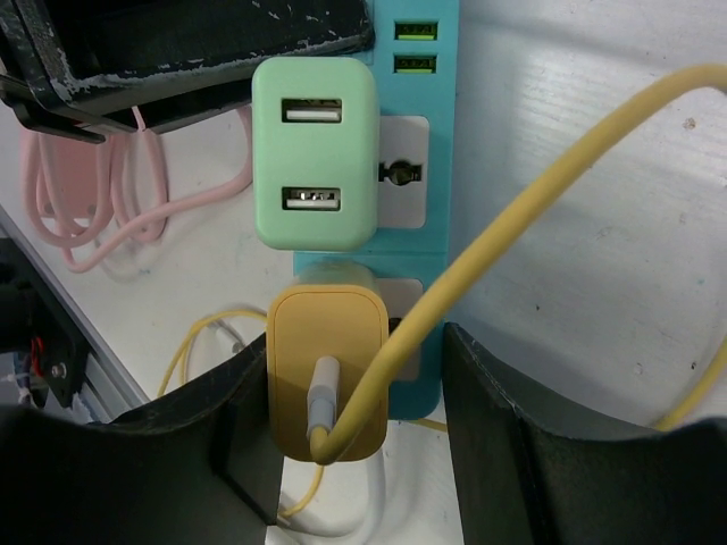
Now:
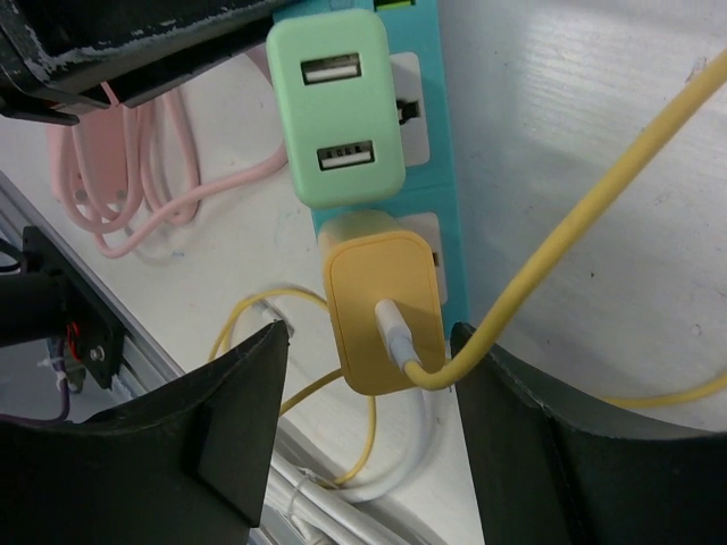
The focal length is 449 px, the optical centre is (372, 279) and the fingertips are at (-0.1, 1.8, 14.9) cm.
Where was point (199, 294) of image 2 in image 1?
[160, 312]
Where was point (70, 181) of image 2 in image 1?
[37, 195]
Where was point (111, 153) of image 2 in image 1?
[82, 169]
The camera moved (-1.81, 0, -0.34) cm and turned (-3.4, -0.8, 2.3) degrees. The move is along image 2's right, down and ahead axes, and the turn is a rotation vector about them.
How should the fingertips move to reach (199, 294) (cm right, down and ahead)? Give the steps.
Match in image 1: (160, 312)
Lens distortion: small
Without the rotation = (160, 312) rotated by (3.4, 0.8, -2.3) degrees = (169, 293)
Parallax in x = 169 − 199 = -30 px
Pixels from centre = 169 − 372 = -203 px
Depth = (focal length × move right − pixels from centre × move ahead) ÷ parallax = (449 × (-1.81) − (-203) × (-0.34)) ÷ (-30) = (-812.69 − 69.02) ÷ (-30) = -881.71 ÷ (-30) = 29.4 cm
Right of the camera = (x − centre x) × depth ÷ focal length = (199 − 372) × 29.4 ÷ 449 = -11.3 cm
Down from the camera = (y − centre y) × depth ÷ focal length = (294 − 279) × 29.4 ÷ 449 = 1.0 cm
Offset = (right, down, depth) − fingertips = (-11.3, 1.0, 29.4) − (-0.1, 1.8, 14.9) = (-11.2, -0.8, 14.5) cm
Between the fingers? no
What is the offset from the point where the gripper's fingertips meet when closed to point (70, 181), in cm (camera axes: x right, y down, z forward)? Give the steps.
Match in image 1: (37, 195)
Lens distortion: small
Without the rotation = (37, 195) rotated by (3.4, 0.8, -2.3) degrees = (39, 182)
Parallax in x = 39 − 70 = -31 px
Pixels from centre = 39 − 372 = -333 px
Depth = (focal length × move right − pixels from centre × move ahead) ÷ parallax = (449 × (-1.81) − (-333) × (-0.34)) ÷ (-31) = (-812.69 − 113.22) ÷ (-31) = -925.91 ÷ (-31) = 29.9 cm
Right of the camera ≈ -20.4 cm
Down from the camera ≈ -6.7 cm
Offset = (right, down, depth) − fingertips = (-20.4, -6.7, 29.9) − (-0.1, 1.8, 14.9) = (-20.3, -8.5, 15.0) cm
Between the fingers? no
